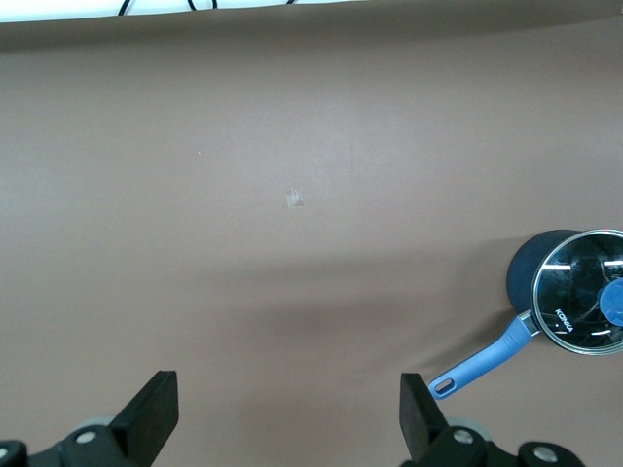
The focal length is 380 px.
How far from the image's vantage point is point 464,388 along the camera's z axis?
1.961 ft

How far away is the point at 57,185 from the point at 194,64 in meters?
0.29

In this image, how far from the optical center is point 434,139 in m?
0.56

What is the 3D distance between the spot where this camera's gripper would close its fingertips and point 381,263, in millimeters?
435

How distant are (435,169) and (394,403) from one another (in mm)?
375

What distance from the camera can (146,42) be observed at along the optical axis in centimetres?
56.2

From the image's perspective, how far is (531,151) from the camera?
1.841 feet

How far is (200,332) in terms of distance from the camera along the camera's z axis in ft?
1.98

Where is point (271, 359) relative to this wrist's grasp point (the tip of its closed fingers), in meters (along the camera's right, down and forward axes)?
(-0.059, 0.133, 0.439)

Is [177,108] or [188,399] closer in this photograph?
[177,108]

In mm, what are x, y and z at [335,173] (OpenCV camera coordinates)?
(32, -97, 573)

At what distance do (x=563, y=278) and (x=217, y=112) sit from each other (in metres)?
0.54

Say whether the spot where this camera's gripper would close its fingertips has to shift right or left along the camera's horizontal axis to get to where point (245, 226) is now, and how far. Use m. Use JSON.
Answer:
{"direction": "left", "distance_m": 0.096}

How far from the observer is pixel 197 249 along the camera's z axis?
1.937ft

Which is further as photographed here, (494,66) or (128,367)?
(128,367)

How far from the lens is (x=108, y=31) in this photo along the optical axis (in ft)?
1.84

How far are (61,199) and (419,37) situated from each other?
1.971 feet

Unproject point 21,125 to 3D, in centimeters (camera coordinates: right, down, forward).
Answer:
(-45.4, -17.3, 58.0)

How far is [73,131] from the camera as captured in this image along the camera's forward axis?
57.8 centimetres

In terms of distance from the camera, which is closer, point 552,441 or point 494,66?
point 494,66

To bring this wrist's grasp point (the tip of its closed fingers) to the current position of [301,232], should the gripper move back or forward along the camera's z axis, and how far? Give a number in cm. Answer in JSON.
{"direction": "forward", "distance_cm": 41.8}

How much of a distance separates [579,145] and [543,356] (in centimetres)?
32.9

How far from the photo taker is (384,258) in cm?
58.3

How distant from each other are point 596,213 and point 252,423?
631mm

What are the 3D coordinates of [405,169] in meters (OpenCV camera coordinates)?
(0.137, -0.103, 0.569)
